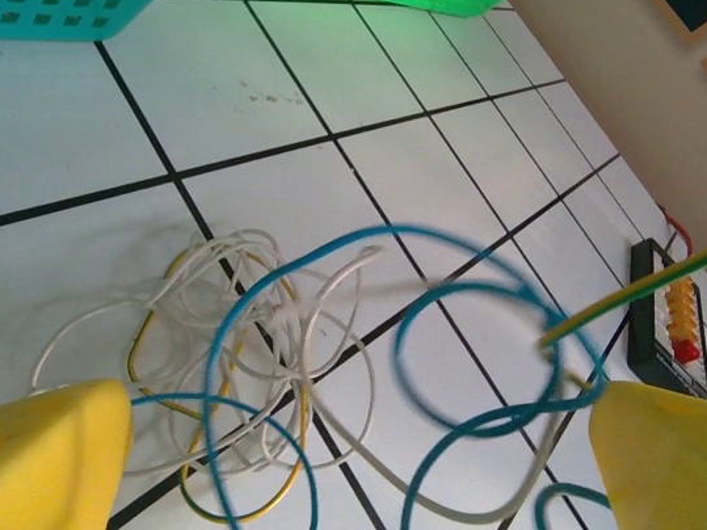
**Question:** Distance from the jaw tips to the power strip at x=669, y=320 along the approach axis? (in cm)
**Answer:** Along the gripper's pointing direction, the power strip at x=669, y=320 lies ahead of the fingertips by 24.2 cm.

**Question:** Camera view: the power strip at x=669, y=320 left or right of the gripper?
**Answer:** Relative to my fingers, the power strip at x=669, y=320 is on my right.

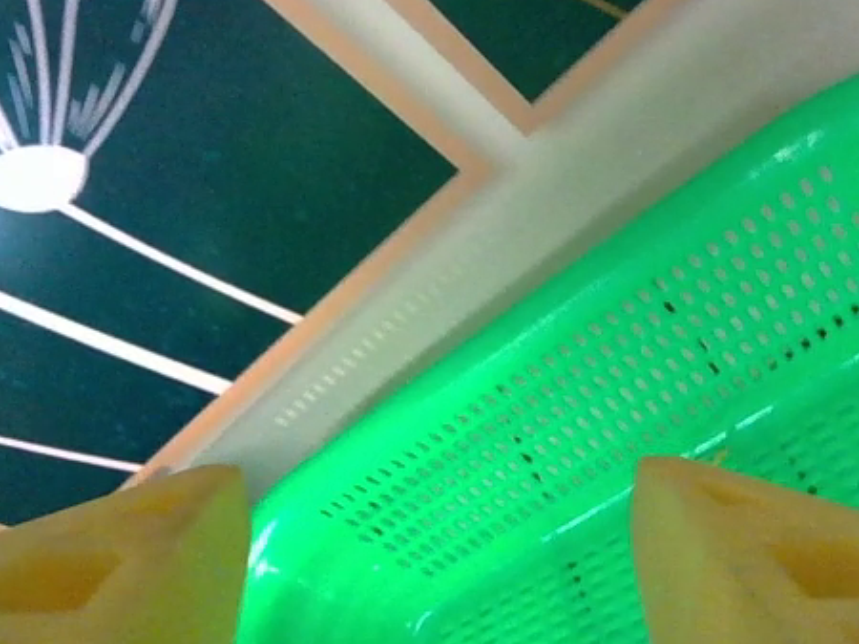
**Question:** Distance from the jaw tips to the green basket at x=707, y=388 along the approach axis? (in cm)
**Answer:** Along the gripper's pointing direction, the green basket at x=707, y=388 lies ahead of the fingertips by 16.5 cm.

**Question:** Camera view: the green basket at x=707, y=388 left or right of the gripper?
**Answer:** Relative to my fingers, the green basket at x=707, y=388 is on my right.

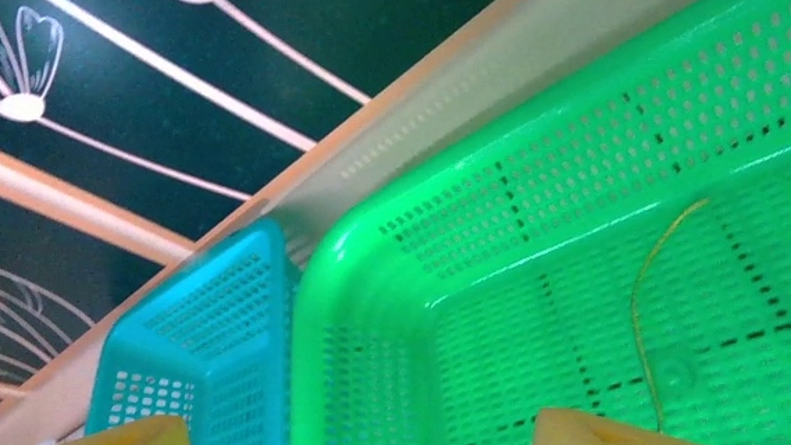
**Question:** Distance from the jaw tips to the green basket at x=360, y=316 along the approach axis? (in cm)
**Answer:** Along the gripper's pointing direction, the green basket at x=360, y=316 lies ahead of the fingertips by 24.2 cm.

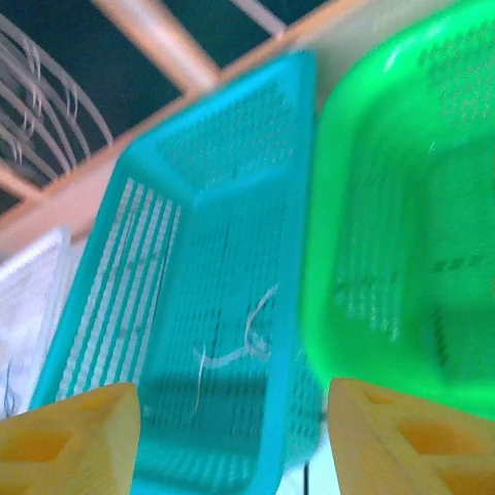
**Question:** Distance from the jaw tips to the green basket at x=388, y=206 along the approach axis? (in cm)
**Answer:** Along the gripper's pointing direction, the green basket at x=388, y=206 lies ahead of the fingertips by 20.8 cm.

